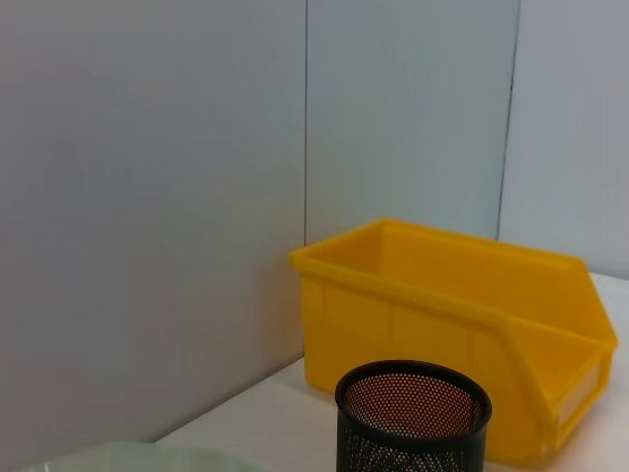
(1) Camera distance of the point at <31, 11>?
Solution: approx. 38.2 centimetres
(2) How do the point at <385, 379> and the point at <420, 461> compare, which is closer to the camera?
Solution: the point at <420, 461>
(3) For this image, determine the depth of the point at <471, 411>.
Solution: approx. 38.8 centimetres
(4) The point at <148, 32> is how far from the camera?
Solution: approx. 44.5 centimetres
